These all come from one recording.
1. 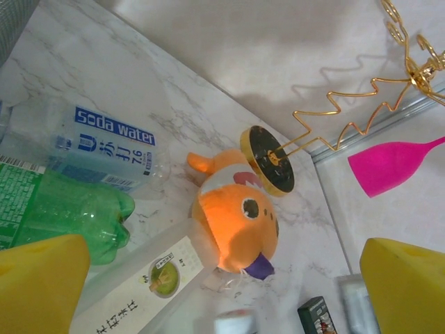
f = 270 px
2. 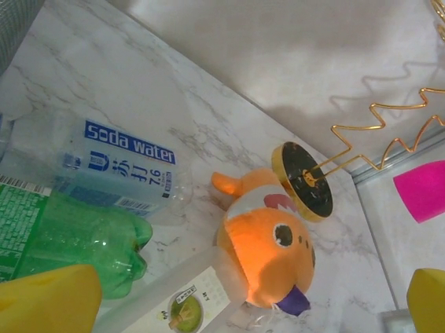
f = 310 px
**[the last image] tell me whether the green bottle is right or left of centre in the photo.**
Left

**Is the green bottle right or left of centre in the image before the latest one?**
Left

